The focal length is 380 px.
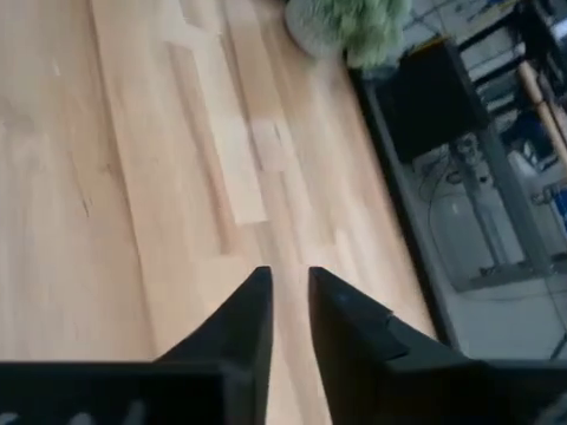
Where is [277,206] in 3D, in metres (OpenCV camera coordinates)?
(-0.007, -0.007, 0.380)

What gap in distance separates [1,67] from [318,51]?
367 mm

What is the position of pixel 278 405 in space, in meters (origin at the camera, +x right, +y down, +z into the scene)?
(-0.005, 0.156, 0.304)

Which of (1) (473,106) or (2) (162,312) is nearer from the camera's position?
(2) (162,312)

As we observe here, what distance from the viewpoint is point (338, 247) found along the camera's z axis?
0.432 meters

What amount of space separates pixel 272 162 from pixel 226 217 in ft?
0.322

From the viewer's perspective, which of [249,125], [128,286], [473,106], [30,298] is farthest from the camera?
[473,106]

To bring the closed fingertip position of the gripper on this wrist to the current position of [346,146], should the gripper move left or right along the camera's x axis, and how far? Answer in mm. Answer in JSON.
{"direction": "right", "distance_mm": 81}

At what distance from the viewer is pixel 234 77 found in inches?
15.74

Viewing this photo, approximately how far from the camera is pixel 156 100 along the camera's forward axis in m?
0.315

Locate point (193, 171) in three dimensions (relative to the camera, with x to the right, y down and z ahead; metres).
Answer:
(-0.078, -0.035, 0.318)

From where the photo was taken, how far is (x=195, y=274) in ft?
0.944

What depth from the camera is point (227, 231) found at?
324 mm

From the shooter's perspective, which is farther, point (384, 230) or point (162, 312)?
point (384, 230)

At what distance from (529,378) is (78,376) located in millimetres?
40

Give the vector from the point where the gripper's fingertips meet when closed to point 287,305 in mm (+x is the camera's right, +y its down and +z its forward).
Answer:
(0, 66, 237)

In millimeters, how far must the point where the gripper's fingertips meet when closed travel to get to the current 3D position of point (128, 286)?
177

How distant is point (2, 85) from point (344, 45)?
1.249ft

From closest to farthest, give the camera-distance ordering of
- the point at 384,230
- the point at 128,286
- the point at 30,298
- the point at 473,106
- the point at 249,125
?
1. the point at 30,298
2. the point at 128,286
3. the point at 249,125
4. the point at 384,230
5. the point at 473,106

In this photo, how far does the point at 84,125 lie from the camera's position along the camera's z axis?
0.262 m

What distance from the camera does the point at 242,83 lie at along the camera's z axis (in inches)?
15.97

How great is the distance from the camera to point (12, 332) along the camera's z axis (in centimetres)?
19.4

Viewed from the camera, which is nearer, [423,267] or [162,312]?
[162,312]

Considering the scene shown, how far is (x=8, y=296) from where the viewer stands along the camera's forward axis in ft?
0.649

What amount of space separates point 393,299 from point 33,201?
1.337ft

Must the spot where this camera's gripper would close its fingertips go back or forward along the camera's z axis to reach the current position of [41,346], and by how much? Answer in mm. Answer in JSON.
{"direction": "forward", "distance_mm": 92}

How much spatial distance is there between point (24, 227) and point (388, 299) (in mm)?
394
